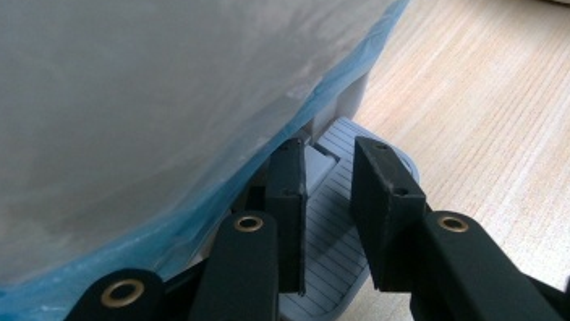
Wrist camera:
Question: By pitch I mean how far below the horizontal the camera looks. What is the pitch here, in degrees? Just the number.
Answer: 56

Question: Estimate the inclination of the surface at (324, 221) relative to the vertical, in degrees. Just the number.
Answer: 77

